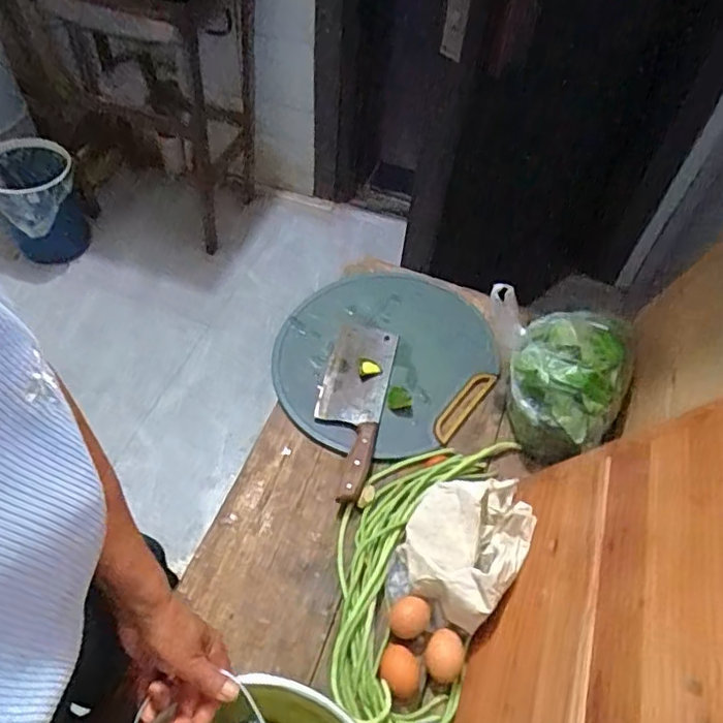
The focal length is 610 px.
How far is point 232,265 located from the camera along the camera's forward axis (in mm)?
1830

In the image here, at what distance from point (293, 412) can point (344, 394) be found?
0.078 m

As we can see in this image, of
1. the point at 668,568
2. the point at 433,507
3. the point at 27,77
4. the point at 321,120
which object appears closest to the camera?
the point at 668,568

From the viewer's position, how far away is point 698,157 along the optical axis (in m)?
1.229

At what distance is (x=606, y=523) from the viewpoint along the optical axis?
61.5 centimetres

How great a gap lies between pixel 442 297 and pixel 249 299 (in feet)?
2.907

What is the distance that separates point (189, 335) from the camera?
1688 mm

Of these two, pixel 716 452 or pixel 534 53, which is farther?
pixel 534 53

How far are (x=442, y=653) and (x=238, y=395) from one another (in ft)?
3.159

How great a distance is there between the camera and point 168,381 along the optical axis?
1601mm

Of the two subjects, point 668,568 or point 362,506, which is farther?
point 362,506

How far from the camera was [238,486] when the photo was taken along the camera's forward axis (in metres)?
0.809

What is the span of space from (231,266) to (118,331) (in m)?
0.376

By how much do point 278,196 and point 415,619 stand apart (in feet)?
5.406

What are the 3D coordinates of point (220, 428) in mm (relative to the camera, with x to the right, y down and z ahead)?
(-341, 161, 1480)

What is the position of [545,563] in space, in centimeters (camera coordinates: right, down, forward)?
(19.9, 21.8, 66.2)

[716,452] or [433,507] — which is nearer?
[716,452]

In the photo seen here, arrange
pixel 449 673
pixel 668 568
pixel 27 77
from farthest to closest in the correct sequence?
pixel 27 77 → pixel 449 673 → pixel 668 568

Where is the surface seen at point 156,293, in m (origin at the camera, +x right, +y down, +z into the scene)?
(-0.595, -0.196, 1.775)

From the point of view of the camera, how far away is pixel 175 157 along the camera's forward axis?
1.897 m

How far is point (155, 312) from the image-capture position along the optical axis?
5.680 feet

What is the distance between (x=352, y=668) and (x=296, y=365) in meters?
0.427

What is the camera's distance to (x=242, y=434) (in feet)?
4.783
